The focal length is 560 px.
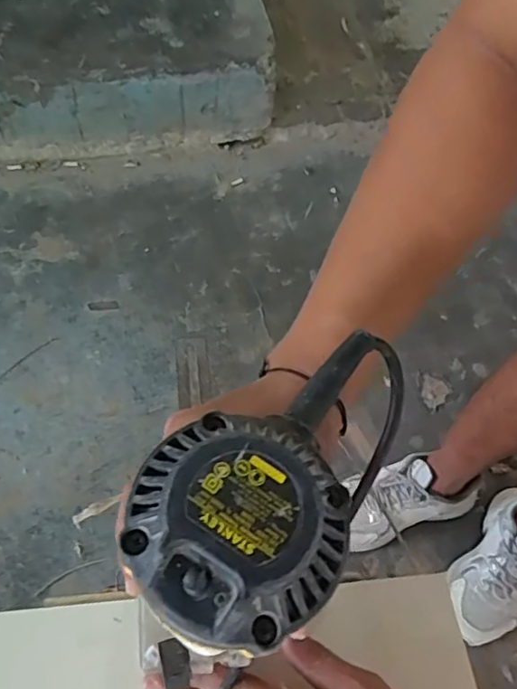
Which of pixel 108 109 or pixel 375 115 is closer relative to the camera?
pixel 108 109

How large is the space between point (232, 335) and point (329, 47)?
883 mm

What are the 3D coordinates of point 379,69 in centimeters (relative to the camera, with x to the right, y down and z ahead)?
(30.4, -70.6, 149.3)

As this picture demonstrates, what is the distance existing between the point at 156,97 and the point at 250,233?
0.335m

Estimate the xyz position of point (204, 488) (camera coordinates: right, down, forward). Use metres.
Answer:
(-0.017, 0.045, 0.175)

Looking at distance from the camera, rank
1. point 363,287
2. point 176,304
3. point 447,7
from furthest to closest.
point 447,7 → point 176,304 → point 363,287

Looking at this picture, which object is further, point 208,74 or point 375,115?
point 375,115

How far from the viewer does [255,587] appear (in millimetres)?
162

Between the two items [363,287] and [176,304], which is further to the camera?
[176,304]

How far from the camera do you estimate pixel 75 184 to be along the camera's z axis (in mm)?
1185

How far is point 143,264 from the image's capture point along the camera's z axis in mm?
1110

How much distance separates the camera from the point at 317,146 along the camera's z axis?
4.419 ft

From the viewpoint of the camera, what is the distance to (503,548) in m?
0.830

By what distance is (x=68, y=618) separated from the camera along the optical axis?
333mm

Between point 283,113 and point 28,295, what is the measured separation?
730 millimetres

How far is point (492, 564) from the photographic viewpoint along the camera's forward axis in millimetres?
831

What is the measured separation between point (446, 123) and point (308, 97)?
117.9 centimetres

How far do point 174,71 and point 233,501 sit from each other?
1.124 m

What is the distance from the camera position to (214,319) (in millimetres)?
1060

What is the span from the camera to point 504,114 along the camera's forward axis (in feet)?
1.002

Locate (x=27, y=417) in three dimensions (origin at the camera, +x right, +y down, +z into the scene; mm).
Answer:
(-388, 122, 911)

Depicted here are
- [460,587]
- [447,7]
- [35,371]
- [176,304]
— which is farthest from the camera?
[447,7]

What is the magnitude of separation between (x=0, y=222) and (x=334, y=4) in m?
1.062
